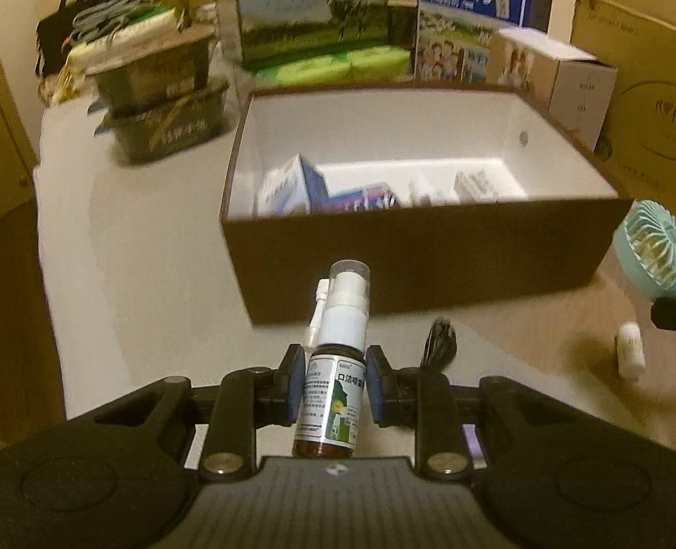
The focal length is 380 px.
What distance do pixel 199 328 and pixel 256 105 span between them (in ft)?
0.857

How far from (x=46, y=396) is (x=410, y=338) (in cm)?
94.3

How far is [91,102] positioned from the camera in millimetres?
753

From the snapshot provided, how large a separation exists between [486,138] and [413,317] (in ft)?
0.975

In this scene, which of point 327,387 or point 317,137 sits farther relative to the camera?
point 317,137

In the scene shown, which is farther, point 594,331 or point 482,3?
point 482,3

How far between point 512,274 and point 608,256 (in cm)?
18.1

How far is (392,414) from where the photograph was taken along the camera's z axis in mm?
105

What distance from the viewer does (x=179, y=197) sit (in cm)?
45.2

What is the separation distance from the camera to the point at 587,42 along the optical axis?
0.390 metres

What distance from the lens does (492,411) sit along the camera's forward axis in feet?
0.271

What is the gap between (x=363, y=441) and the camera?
0.254 m

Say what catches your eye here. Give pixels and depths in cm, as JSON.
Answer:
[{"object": "brown spray bottle", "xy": [330, 400], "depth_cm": 12.8}, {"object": "brown storage box", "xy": [429, 248], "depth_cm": 26.9}, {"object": "small white bottle", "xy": [631, 351], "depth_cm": 26.1}, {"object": "fan", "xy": [664, 253], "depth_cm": 16.0}]

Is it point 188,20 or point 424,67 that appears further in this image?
point 188,20

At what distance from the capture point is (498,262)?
290mm

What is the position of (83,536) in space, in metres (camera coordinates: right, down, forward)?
(-0.037, 0.039, 0.037)

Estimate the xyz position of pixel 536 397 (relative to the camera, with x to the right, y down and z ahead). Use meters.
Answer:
(0.049, 0.031, 0.083)

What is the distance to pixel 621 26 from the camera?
0.330 m
